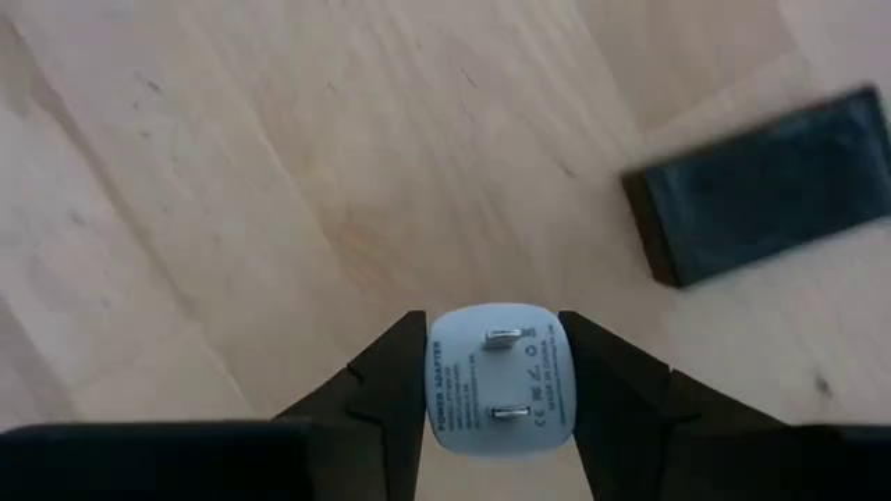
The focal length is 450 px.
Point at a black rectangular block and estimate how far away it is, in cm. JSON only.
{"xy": [787, 183], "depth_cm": 11.6}
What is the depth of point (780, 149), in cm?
11.5
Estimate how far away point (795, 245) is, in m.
0.12
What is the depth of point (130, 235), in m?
0.14
